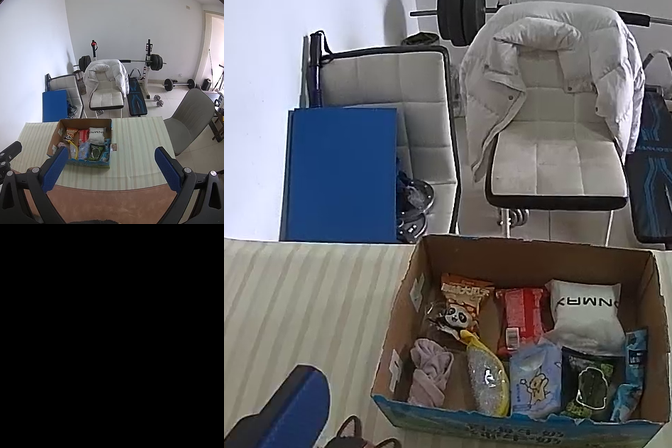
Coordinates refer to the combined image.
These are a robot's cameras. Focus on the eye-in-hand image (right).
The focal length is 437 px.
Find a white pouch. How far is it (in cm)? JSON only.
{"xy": [587, 313], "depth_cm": 54.7}
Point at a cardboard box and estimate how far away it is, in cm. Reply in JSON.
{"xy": [524, 423], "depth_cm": 42.1}
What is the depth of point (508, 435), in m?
0.46
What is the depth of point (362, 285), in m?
0.65
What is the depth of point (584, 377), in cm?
49.6
